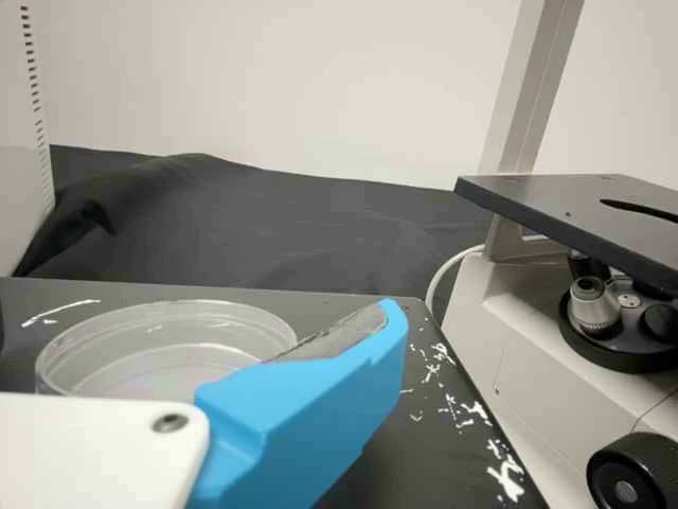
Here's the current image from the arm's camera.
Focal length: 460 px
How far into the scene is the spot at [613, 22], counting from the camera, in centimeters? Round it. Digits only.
80
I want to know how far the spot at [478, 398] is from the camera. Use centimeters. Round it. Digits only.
20
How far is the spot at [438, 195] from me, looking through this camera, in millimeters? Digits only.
920
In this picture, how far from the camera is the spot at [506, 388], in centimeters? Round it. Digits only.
32
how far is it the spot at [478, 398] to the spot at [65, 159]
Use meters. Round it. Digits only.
0.92
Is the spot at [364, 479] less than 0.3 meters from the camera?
Yes.
